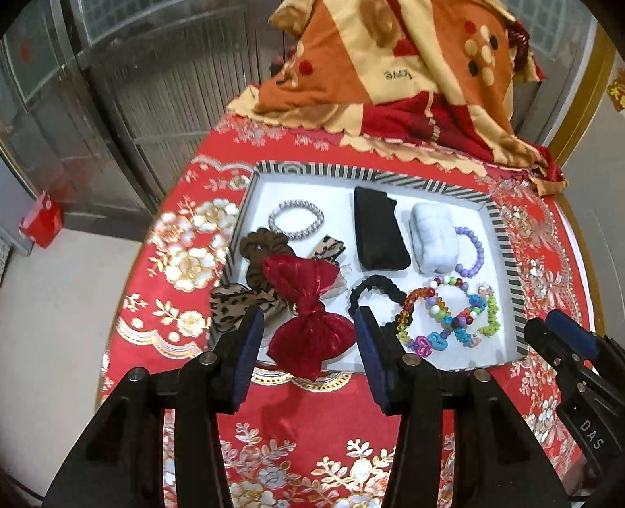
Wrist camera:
How much farther into the scene does the spot at pixel (321, 141) lie than the red bow near (307, 309)?
[A] 17.0 cm
[B] 8.1 cm
[C] 35.7 cm
[D] 74.7 cm
[A]
Distance between the red bow near (307, 309) and the spot at pixel (321, 141) please
[A] 114.1 cm
[B] 28.6 cm
[C] 227.9 cm
[D] 57.1 cm
[B]
Work out how far the spot at pixel (215, 391) is from the camera's viewpoint.
[A] 13.7 cm
[B] 6.6 cm
[B]
Kindly provide the distance between the spot at pixel (336, 198) and the spot at pixel (215, 391).
[A] 60.0 cm
[B] 27.6 cm
[B]
